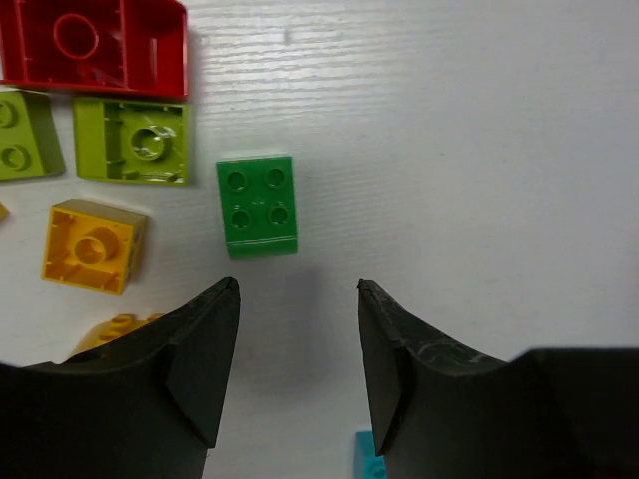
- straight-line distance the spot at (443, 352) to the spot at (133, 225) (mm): 132
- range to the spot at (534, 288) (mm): 224
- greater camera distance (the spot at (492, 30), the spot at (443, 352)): spot at (492, 30)
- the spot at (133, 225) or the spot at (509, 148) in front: spot at (133, 225)
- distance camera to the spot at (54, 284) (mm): 180
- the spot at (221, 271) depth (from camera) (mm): 192
